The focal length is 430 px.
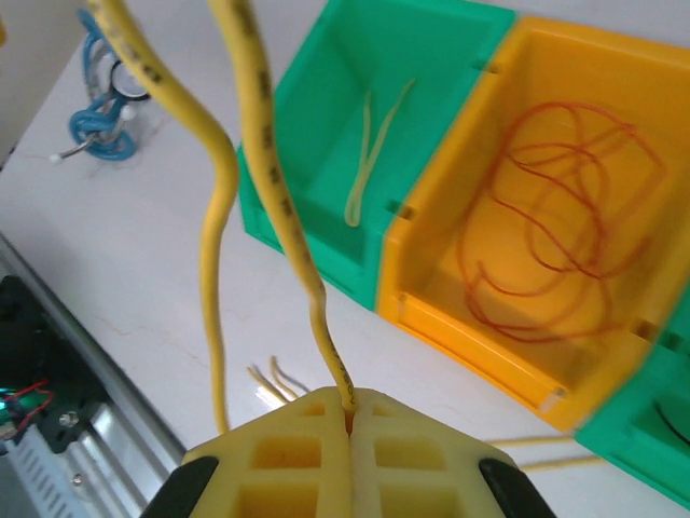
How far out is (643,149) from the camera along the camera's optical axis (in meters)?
0.244

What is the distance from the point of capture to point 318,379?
0.300 metres

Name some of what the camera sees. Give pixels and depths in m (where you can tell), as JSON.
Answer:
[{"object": "pale yellow strand", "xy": [368, 164]}, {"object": "yellow cable", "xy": [283, 183]}, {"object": "orange bin", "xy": [453, 271], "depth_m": 0.277}, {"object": "table", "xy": [130, 248], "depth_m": 0.399}, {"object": "blue coil", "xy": [102, 123], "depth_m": 0.393}]

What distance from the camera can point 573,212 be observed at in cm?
26.0

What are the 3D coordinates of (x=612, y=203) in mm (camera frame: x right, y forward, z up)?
(162, 253, 33)

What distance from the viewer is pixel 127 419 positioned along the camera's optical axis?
35.8cm

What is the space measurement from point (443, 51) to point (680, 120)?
136mm

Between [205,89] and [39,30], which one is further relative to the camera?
[39,30]

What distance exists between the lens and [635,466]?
195mm

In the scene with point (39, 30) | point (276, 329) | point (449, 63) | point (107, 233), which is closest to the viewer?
point (449, 63)

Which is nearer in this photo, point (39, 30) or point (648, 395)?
point (648, 395)

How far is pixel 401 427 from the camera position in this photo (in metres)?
0.073

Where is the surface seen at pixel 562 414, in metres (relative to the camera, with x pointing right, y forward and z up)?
(0.107, 0.206, -0.076)

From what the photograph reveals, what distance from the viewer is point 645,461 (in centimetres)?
19.1

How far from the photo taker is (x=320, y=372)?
0.987ft

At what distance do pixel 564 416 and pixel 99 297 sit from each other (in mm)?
393

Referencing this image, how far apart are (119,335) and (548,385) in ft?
1.145

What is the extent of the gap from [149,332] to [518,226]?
30.9 cm
